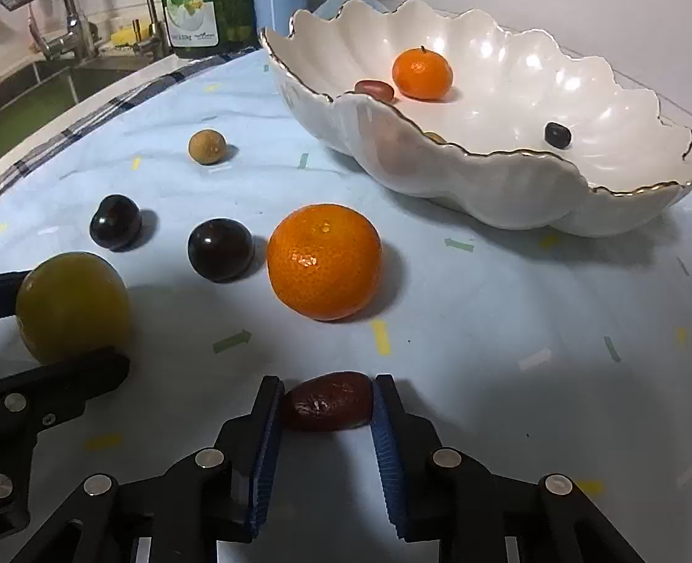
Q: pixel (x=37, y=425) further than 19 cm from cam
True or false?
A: false
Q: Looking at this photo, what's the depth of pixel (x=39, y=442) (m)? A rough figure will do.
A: approx. 0.10 m
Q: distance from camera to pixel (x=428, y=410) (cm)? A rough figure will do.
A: approx. 12 cm
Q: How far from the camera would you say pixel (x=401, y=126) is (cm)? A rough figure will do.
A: approx. 12 cm
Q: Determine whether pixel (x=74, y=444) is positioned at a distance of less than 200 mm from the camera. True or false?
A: true
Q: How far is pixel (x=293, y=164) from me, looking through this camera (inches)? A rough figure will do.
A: approx. 8 in
